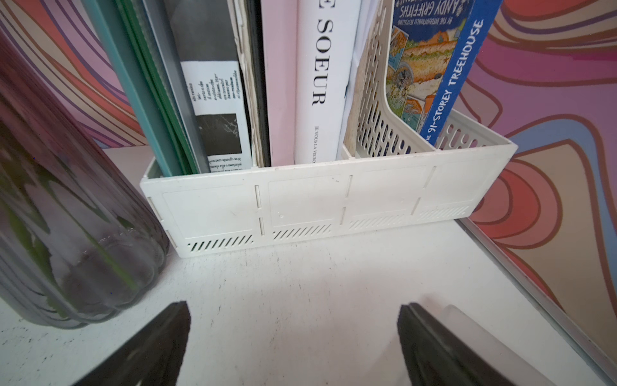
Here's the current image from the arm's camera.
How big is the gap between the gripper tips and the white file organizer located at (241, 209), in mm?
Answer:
115
